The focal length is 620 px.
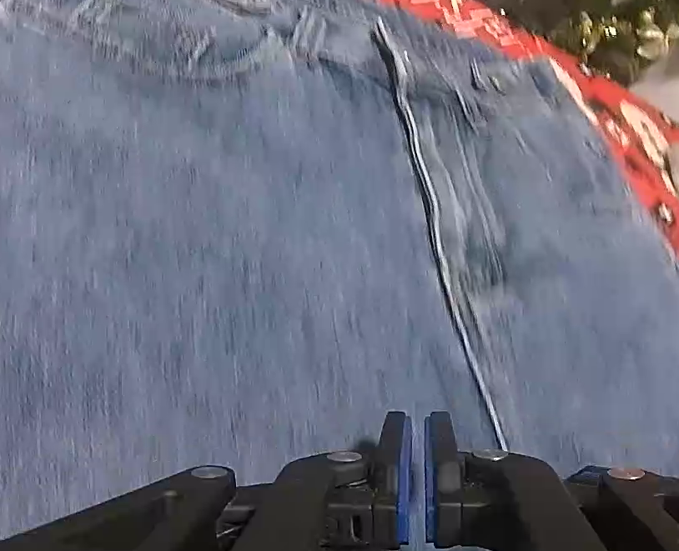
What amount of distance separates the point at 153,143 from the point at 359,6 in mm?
178

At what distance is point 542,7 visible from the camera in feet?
4.858

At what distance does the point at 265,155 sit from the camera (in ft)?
0.679

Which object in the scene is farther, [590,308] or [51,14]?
[590,308]

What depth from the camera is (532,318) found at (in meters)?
0.233

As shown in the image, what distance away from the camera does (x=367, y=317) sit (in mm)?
191

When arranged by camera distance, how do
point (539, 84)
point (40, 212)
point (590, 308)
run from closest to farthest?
point (40, 212) < point (590, 308) < point (539, 84)

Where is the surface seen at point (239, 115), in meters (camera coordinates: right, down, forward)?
(-0.036, -0.056, 0.212)

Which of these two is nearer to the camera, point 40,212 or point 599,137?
point 40,212

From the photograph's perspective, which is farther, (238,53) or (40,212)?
(238,53)

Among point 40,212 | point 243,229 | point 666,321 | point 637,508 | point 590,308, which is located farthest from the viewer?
point 666,321

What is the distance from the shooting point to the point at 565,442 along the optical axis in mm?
205

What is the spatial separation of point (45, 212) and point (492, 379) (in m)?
0.148

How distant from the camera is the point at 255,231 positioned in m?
0.187

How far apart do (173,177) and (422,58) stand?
0.177m

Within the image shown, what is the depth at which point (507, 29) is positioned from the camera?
1.438ft

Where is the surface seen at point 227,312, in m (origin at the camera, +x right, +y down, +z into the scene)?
(-0.031, 0.010, 0.166)

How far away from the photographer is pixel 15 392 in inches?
4.95

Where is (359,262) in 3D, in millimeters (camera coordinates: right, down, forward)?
(7, -4, 203)

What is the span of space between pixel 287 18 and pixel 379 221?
11.2 centimetres

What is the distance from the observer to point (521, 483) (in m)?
0.090

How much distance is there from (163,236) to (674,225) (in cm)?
36.3

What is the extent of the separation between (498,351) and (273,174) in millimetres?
98
